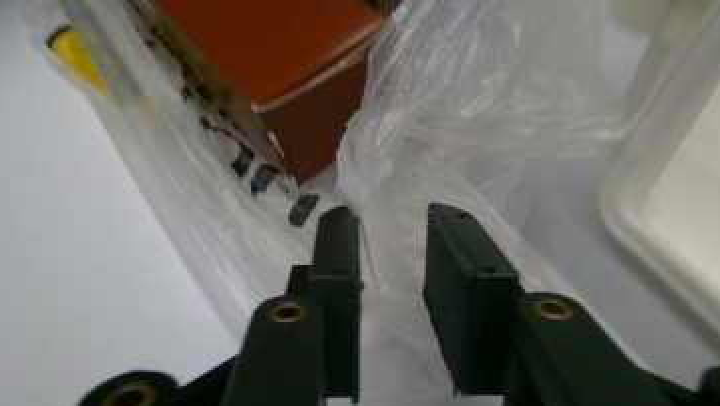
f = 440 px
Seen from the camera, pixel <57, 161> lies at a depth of 189 mm.
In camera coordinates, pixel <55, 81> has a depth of 216 mm.
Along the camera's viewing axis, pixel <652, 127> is 105 mm out.
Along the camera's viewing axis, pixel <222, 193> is 166 mm out.
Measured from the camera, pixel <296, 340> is 62 mm away.
